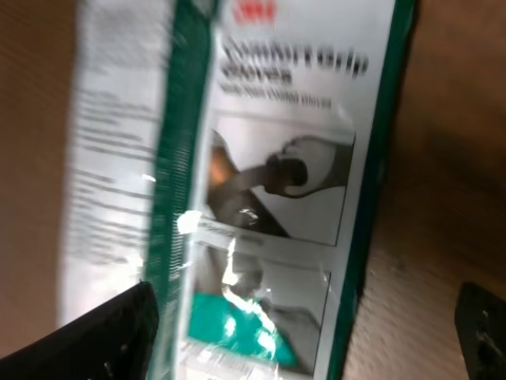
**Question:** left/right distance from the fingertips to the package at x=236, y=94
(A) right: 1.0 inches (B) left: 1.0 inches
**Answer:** (B)

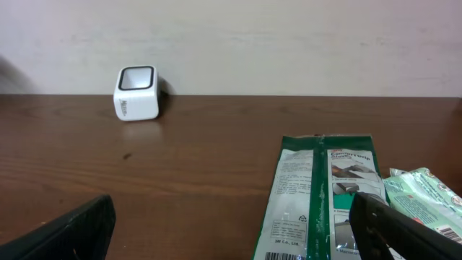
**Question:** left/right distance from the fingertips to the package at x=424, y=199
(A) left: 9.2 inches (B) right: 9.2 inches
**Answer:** (B)

